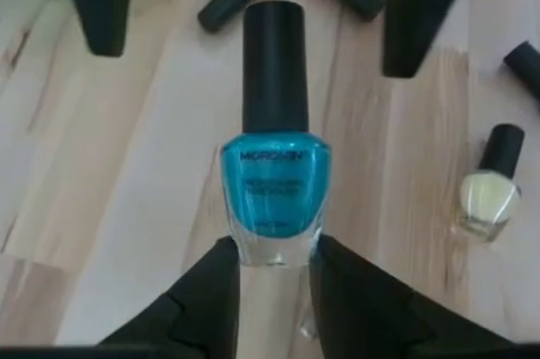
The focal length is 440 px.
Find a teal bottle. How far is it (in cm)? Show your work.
Position in the image: (276, 159)
Edge pixels: (275, 2), (275, 264)
Apparent span = 264 - 2 = 262 px
Real span ≈ 6.5 cm
Distance from the camera = focal length · real span / apparent span = 440 · 6.5 / 262 = 10.9 cm
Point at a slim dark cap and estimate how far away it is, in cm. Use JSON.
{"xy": [504, 144], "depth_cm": 22.2}
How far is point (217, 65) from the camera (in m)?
0.252
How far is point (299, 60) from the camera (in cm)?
11.0
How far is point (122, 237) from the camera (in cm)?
20.8
